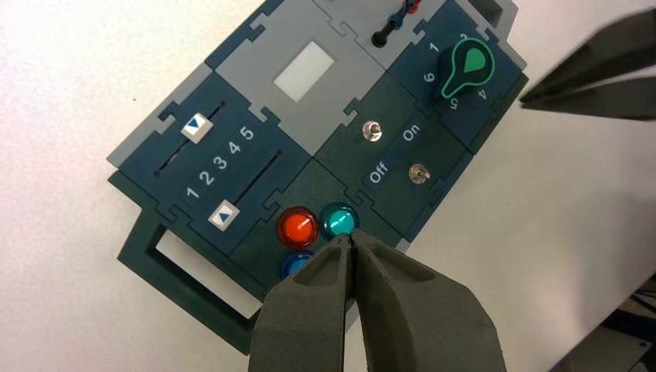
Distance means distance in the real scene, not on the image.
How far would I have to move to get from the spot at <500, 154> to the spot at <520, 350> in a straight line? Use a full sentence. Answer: From the spot at <500, 154> to the spot at <520, 350> it is 9.3 inches.
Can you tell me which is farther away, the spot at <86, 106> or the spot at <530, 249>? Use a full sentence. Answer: In this photo, of the spot at <86, 106> and the spot at <530, 249>, the more distant one is the spot at <530, 249>.
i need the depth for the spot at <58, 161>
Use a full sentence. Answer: The camera sees the spot at <58, 161> at a depth of 11.8 inches.
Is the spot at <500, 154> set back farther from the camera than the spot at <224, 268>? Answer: Yes.
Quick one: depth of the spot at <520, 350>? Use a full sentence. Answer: From the lens, the spot at <520, 350> is about 15.7 inches away.
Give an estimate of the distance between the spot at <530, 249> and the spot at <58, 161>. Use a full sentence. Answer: Going straight from the spot at <530, 249> to the spot at <58, 161> covers 20.2 inches.
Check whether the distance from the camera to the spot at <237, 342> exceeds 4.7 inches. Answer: Yes.
